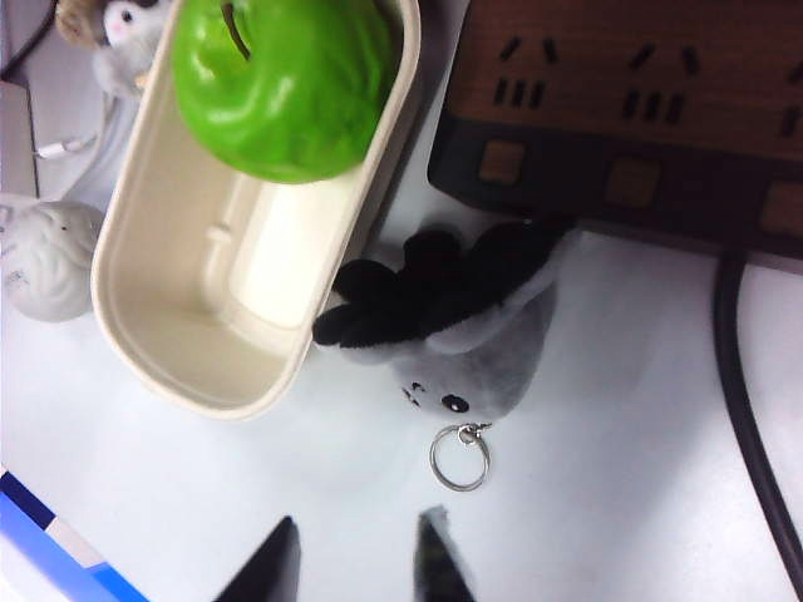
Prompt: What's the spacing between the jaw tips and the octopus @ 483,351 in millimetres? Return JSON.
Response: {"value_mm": 85}

